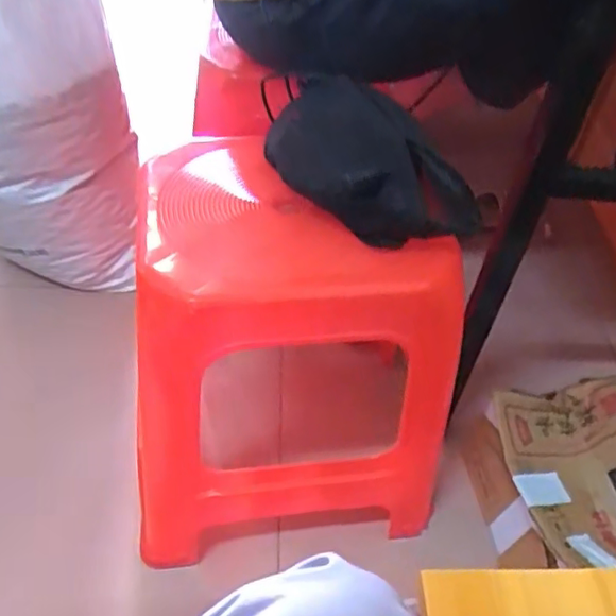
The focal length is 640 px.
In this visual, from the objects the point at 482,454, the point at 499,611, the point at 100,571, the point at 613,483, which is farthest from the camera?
the point at 100,571

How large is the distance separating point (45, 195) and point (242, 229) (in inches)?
18.79

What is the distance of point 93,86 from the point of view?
2.886 feet

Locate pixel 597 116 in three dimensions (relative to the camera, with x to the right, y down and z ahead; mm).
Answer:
(304, -201, 673)

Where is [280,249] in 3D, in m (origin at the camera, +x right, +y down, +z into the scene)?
(-0.026, -0.056, 0.605)

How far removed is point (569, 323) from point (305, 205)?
747mm

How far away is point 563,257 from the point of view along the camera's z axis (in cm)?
114.3

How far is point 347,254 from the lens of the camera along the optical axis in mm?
594

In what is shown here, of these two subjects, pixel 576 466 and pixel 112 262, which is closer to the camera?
pixel 576 466

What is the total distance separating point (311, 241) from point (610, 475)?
1.790 ft

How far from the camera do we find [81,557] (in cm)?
133.8

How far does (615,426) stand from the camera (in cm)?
85.7

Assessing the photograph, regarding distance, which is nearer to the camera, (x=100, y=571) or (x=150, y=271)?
(x=150, y=271)

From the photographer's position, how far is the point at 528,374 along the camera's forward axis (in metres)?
1.156

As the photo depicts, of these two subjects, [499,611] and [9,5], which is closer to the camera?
[499,611]

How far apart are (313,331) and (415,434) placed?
8.75 inches

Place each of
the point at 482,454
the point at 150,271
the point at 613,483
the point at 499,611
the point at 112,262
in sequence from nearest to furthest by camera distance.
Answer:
the point at 499,611
the point at 150,271
the point at 613,483
the point at 482,454
the point at 112,262

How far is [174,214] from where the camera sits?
61.4 centimetres

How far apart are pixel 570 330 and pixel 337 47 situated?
680 mm

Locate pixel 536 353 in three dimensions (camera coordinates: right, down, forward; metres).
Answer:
(0.418, 0.082, 1.171)

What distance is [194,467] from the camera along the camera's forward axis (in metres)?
0.716

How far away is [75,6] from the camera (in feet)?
2.586

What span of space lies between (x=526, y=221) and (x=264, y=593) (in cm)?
50.4
